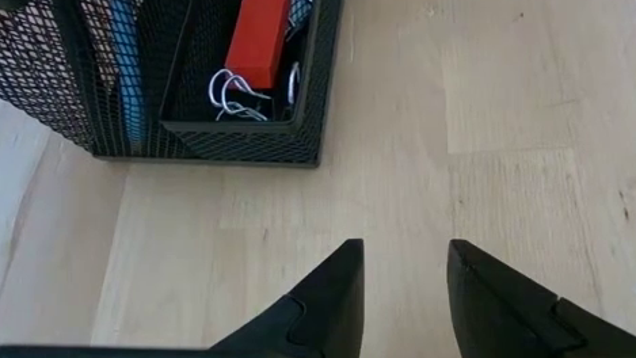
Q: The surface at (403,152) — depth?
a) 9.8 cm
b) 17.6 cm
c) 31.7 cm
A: b) 17.6 cm
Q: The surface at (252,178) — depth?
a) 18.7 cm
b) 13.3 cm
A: a) 18.7 cm
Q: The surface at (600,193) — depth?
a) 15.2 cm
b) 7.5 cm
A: a) 15.2 cm
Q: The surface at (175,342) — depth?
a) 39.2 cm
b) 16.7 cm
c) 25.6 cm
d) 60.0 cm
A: b) 16.7 cm
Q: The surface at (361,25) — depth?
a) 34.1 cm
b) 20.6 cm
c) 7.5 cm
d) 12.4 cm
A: b) 20.6 cm
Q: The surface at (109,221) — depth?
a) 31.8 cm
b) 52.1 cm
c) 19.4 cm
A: c) 19.4 cm
